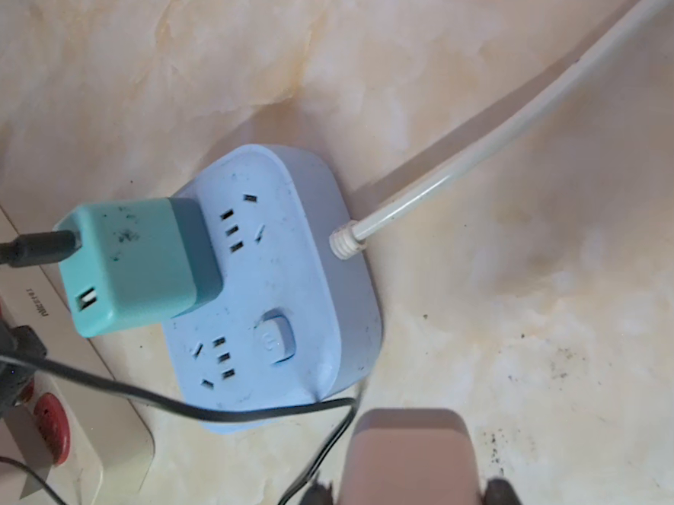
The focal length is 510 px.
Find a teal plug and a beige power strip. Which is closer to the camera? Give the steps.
Teal plug: pixel (142, 273), depth: about 18.2 cm
Beige power strip: pixel (91, 428), depth: about 27.8 cm
Depths: 18.2 < 27.8
Closer: teal plug
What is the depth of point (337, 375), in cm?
18.4
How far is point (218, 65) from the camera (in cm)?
25.0
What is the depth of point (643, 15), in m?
0.15
